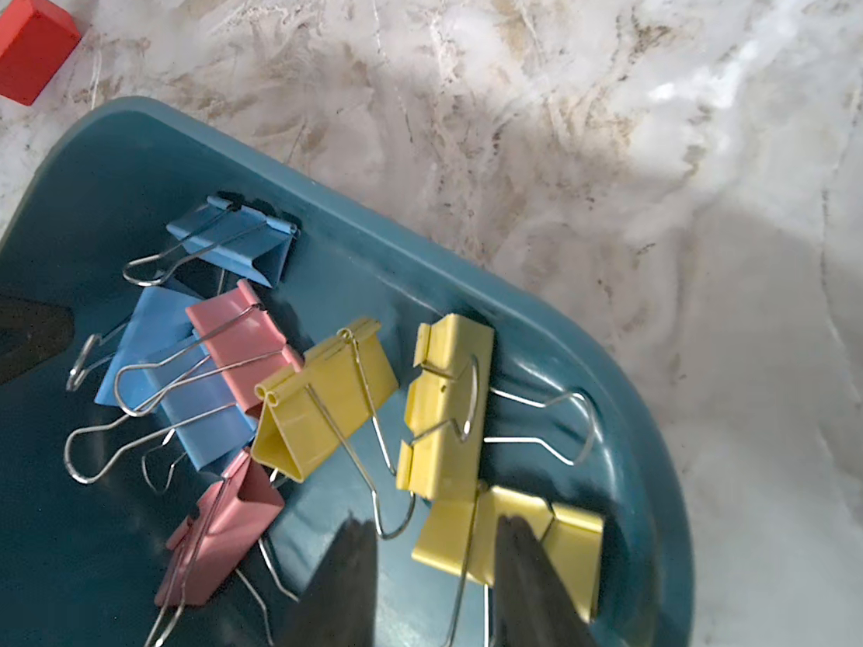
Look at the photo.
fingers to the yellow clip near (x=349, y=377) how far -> Roughly 8.0 cm.
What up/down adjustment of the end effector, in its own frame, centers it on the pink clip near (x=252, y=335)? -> Down: 3.3 cm.
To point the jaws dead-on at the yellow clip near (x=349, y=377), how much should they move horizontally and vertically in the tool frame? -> Left: 2.9 cm / down: 2.3 cm.
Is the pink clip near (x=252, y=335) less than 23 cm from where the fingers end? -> Yes.
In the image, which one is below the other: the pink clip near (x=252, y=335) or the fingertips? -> The fingertips.
